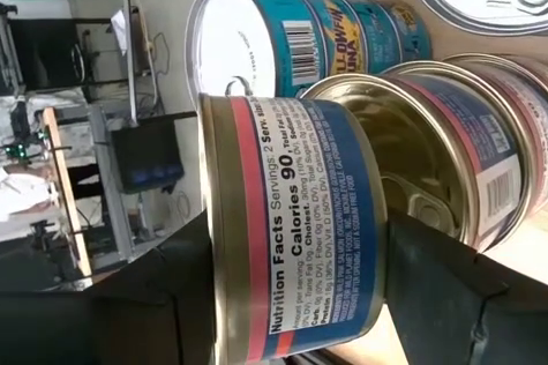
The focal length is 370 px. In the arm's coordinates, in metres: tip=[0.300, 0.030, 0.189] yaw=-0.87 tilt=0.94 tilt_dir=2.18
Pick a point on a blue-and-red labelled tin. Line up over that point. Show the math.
Blue-and-red labelled tin: pixel (292, 226)
Going straight down, the gripper lands at: (520, 148)
Gap right in the image: about 0.018 m (as if seen from straight overhead; perspective puts the point's pixel left of the landing spot)
Gap up in the image: about 0.011 m (as if seen from straight overhead; perspective puts the point's pixel below the landing spot)
Image right, in the arm's axes = (cos(yaw), sin(yaw)) = (cos(-0.87), sin(-0.87)) = (0.645, -0.764)
Image up, in the arm's axes = (-sin(yaw), cos(yaw)) = (0.764, 0.645)
Move = gap right * image right + gap up * image up = 0.018 * (0.645, -0.764) + 0.011 * (0.764, 0.645) = (0.020, -0.007) m
Goal = tip + move = (0.300, 0.030) + (0.020, -0.007) = (0.320, 0.023) m
Length of the move = sqrt(0.020^2 + (-0.007)^2) = 0.021 m
Lined up before moving (within 0.02 m)? 0.021 >= 0.02, so no
